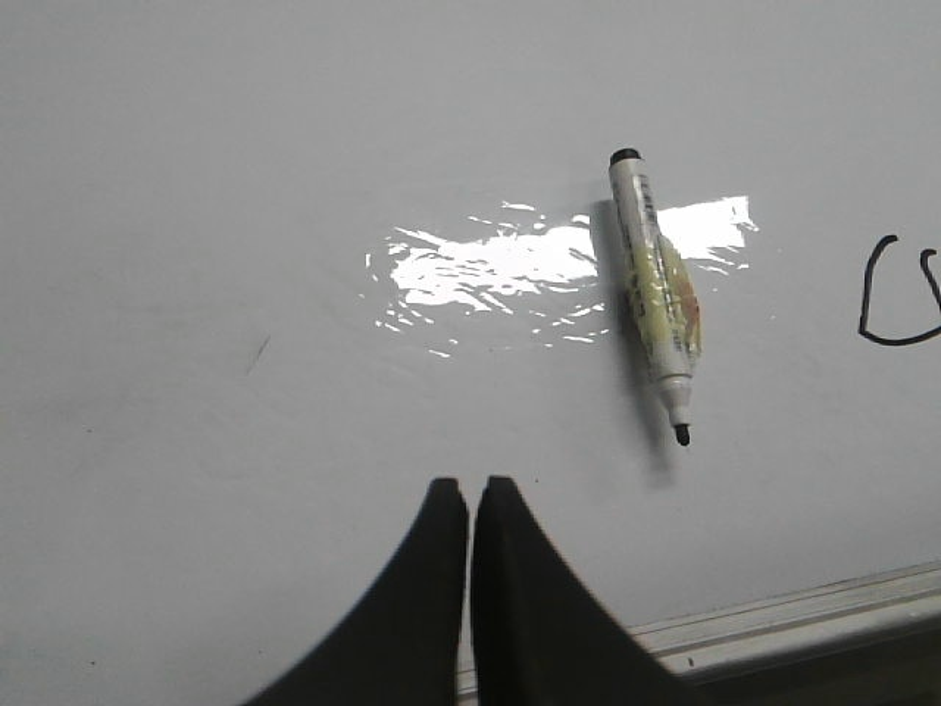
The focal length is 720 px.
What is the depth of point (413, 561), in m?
0.086
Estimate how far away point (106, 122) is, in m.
0.339
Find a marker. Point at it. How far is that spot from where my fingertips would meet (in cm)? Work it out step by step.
Where the fingertips would meet: at (468, 530), depth ≈ 11.6 cm
Marker: at (665, 308), depth ≈ 26.5 cm
Ahead = object depth - fingertip depth = 26.5 - 11.6 = 14.9 cm
Right of the fingertips ≈ 7.1 cm
Down from the fingertips ≈ -3.9 cm
Straight-line distance = sqrt(ahead^2 + right^2 + down^2) = sqrt(14.9^2 + 7.1^2 + (-3.9)^2) = 17.0 cm
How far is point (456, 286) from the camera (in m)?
0.315
